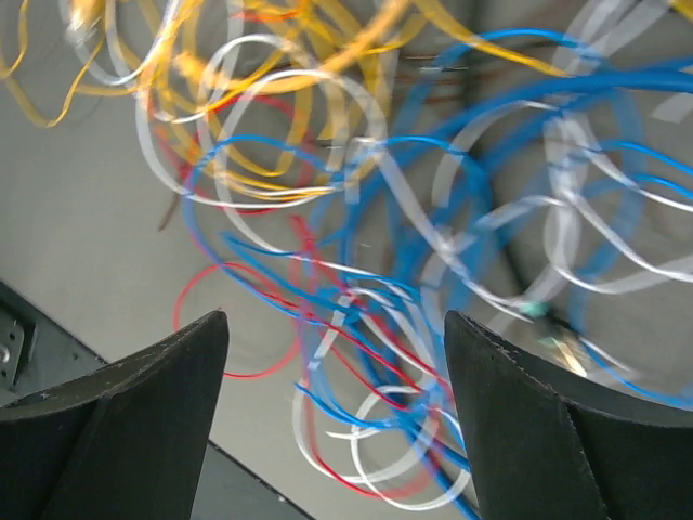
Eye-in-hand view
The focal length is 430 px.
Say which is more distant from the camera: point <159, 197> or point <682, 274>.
point <159, 197>
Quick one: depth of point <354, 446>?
~26.2 cm
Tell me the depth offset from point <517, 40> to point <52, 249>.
~12.4 cm
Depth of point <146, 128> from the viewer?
~24.6 cm
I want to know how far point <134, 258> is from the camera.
~27.7 cm
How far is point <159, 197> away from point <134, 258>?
~4.9 cm
